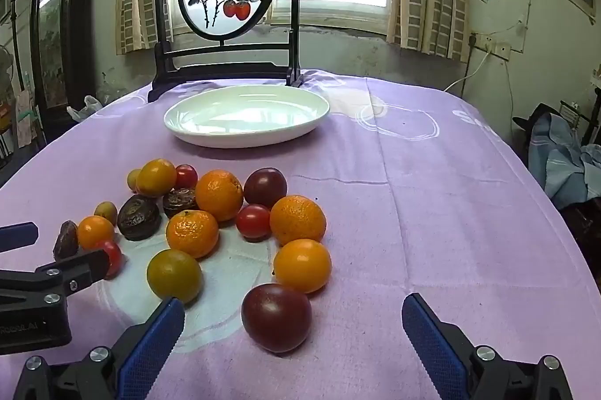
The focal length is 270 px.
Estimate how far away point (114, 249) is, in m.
0.18
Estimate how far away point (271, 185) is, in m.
0.23
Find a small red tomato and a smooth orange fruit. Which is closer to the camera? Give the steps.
Small red tomato: at (252, 219), depth ≈ 21.7 cm
Smooth orange fruit: at (301, 263), depth ≈ 17.1 cm
Depths: 17.1 < 21.7
Answer: smooth orange fruit
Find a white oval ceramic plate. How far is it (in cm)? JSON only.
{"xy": [235, 116], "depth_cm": 42.0}
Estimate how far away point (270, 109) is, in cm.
44.4
